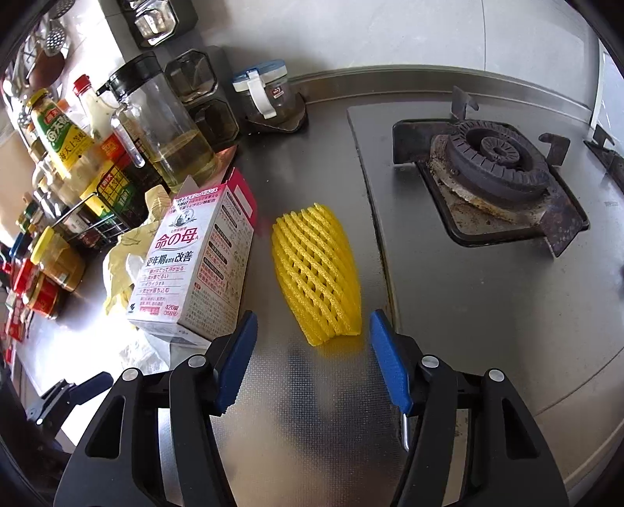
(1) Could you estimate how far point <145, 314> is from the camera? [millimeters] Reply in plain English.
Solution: From where the picture was taken, point <145, 314> is about 113mm away.
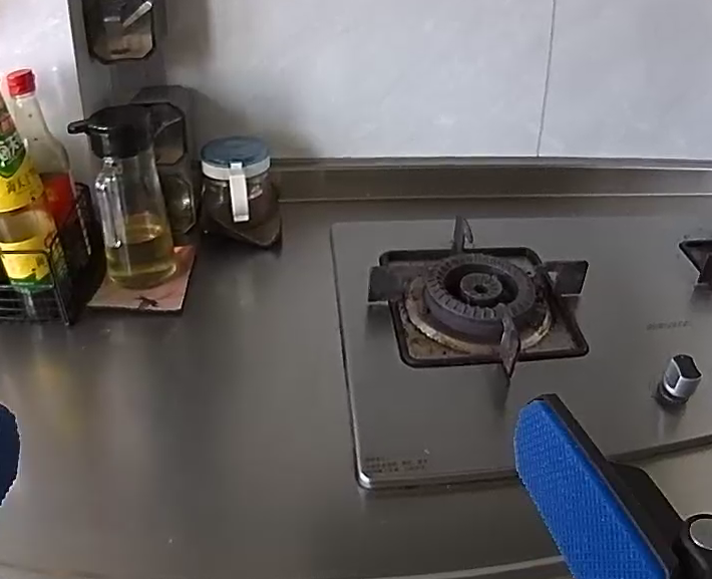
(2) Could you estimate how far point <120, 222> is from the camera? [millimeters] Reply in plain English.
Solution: From where the picture was taken, point <120, 222> is about 593mm away.
